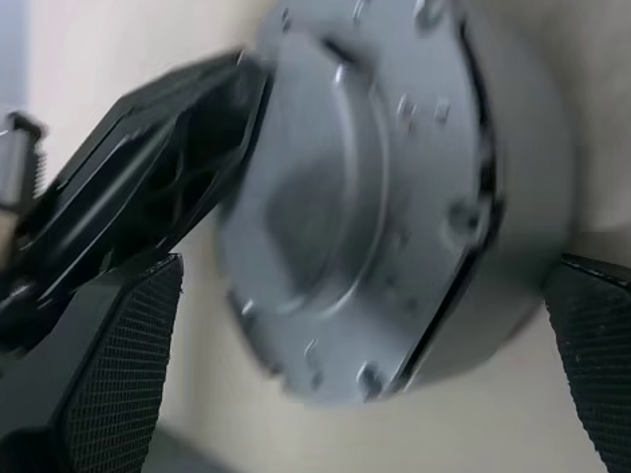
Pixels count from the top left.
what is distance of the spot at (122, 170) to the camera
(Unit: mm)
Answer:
112 mm
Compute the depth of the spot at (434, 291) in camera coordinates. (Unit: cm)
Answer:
8.7 cm
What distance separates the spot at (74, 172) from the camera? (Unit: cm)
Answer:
12.1 cm
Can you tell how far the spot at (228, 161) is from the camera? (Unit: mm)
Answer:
119 mm
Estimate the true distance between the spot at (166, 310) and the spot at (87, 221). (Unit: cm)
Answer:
3.9 cm
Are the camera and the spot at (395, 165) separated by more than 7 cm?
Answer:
yes
